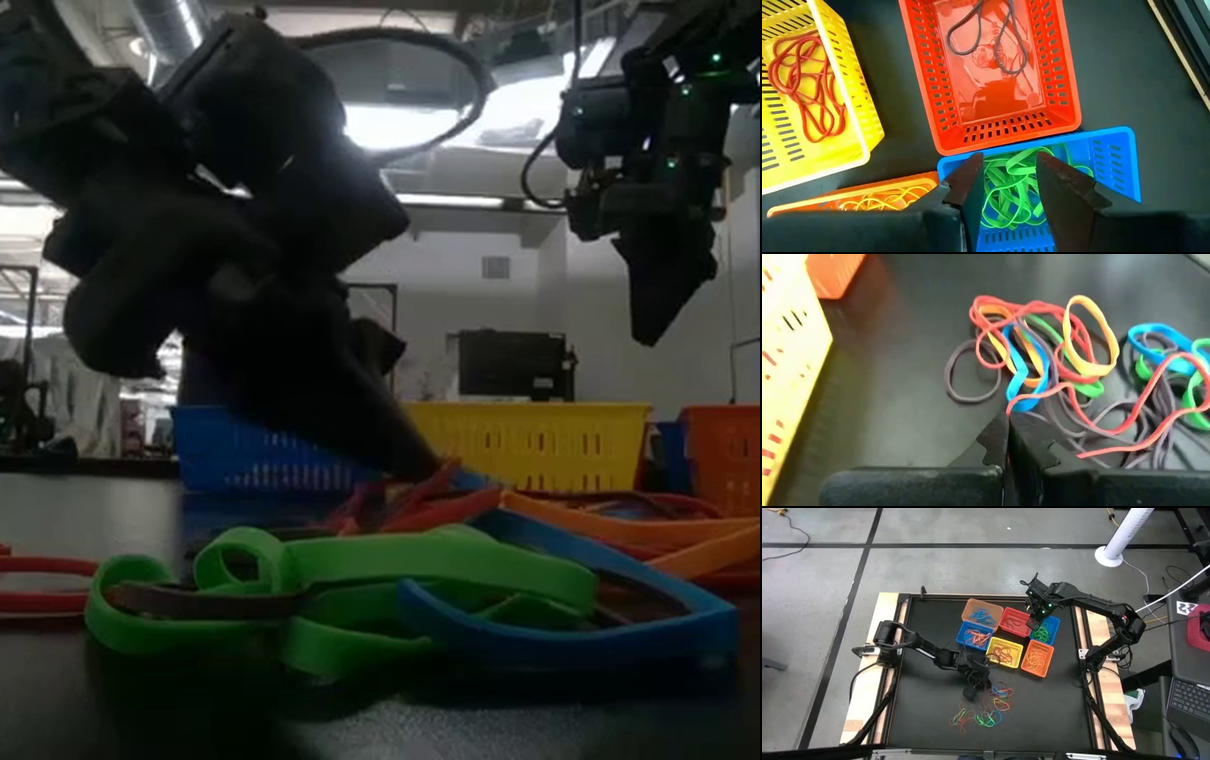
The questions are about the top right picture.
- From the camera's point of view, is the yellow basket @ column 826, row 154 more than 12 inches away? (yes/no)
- No.
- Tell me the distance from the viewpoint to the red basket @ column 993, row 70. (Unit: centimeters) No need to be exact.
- 22 centimeters.
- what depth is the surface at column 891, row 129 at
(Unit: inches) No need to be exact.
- 9 inches.
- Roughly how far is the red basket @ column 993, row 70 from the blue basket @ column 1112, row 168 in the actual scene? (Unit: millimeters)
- 140 millimeters.
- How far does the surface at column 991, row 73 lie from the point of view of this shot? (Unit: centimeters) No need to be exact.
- 22 centimeters.
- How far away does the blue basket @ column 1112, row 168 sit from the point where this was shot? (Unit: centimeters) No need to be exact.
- 20 centimeters.
